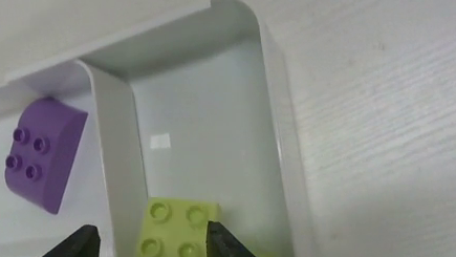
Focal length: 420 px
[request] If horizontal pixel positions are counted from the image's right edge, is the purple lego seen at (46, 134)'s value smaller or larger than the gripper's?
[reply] larger
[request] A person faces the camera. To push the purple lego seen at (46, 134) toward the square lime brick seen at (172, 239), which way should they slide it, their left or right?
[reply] left
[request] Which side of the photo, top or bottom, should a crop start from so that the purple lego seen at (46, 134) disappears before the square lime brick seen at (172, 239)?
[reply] top
